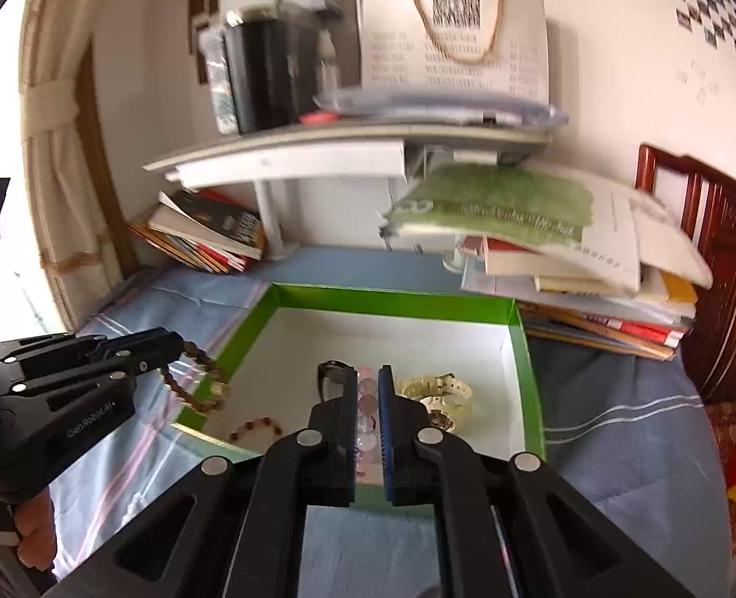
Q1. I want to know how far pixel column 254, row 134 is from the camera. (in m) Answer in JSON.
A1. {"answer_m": 0.289}

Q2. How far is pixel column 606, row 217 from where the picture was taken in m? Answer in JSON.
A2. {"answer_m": 0.241}

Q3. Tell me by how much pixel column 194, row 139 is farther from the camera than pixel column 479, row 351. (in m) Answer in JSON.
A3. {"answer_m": 0.225}

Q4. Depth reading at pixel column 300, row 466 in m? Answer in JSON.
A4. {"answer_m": 0.066}

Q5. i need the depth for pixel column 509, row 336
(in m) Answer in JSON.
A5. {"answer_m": 0.305}

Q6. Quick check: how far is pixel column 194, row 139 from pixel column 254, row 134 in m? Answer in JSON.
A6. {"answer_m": 0.401}

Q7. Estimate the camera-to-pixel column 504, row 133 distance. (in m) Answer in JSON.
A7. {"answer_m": 0.200}

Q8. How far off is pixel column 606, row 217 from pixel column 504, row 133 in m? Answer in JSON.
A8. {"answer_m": 0.149}

